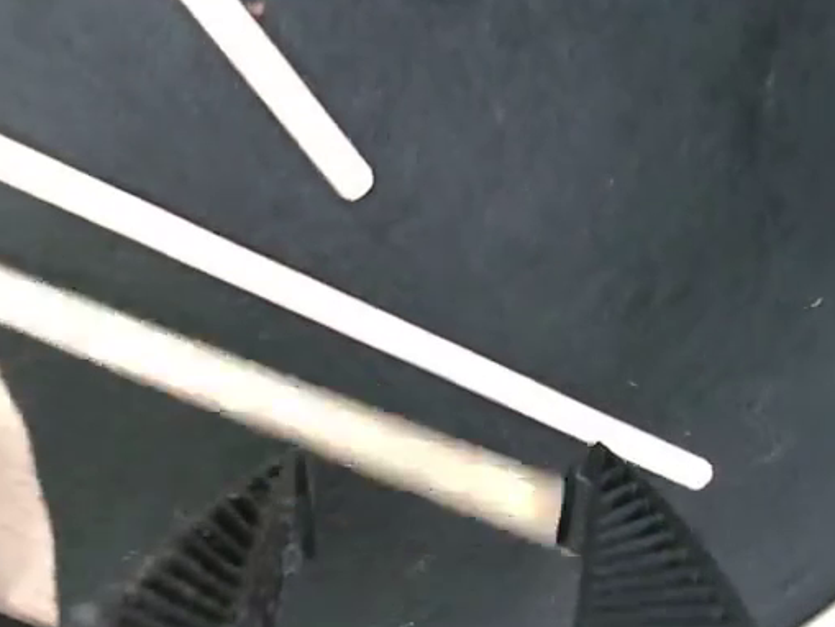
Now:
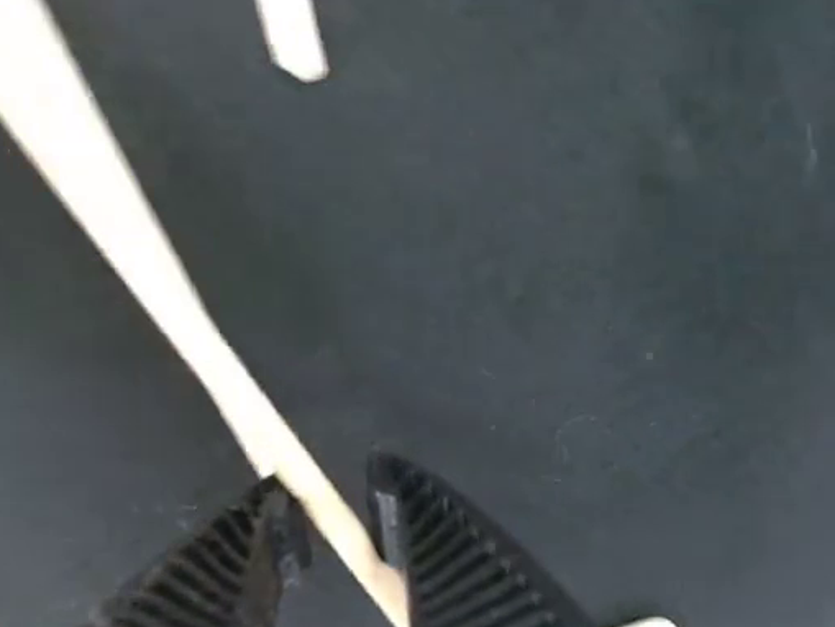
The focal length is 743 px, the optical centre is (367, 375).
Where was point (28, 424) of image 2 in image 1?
out of view
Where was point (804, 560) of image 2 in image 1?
out of view
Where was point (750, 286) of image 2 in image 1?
out of view
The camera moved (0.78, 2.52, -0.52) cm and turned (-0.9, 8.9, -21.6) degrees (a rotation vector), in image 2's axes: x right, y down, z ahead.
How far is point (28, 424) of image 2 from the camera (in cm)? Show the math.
Match in image 1: out of view, so can't triangulate
Estimated depth ≈ 16.1 cm
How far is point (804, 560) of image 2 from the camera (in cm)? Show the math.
Match in image 1: out of view, so can't triangulate
Estimated depth ≈ 20.3 cm
